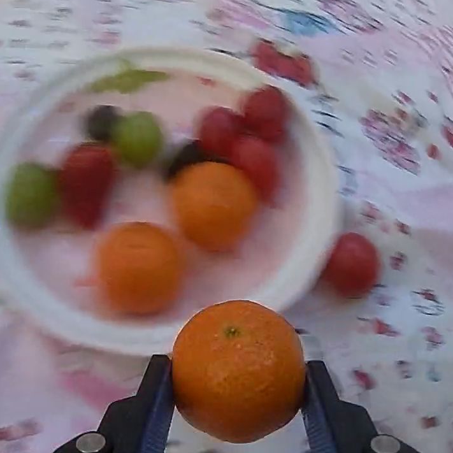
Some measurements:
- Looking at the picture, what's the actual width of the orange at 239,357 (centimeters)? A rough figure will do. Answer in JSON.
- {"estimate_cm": 4}
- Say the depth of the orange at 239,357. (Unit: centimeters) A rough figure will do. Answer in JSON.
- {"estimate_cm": 10}
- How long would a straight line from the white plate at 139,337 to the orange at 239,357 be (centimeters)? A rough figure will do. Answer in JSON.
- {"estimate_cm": 7}
